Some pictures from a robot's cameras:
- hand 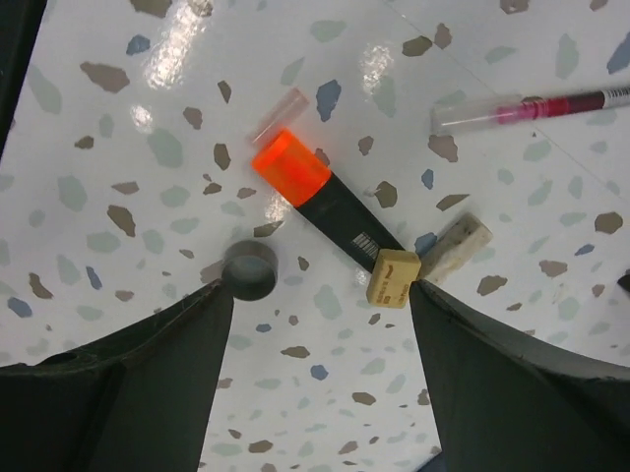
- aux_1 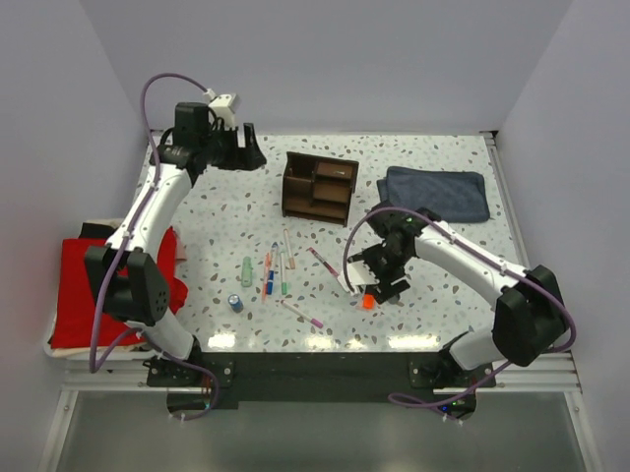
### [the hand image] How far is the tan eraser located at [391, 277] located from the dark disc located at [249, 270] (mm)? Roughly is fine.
about 81 mm

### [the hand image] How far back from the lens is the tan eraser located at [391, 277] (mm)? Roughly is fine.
about 213 mm

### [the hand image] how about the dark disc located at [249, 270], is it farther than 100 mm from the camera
yep

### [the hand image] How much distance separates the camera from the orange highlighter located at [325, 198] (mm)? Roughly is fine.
about 198 mm

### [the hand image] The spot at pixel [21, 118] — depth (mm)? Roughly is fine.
about 185 mm

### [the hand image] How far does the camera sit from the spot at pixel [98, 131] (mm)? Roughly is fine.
about 191 mm

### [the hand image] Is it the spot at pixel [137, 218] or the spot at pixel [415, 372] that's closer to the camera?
the spot at pixel [137, 218]

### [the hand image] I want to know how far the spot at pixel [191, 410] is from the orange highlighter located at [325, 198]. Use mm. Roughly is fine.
about 120 mm

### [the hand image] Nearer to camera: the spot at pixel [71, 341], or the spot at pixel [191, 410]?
the spot at pixel [191, 410]

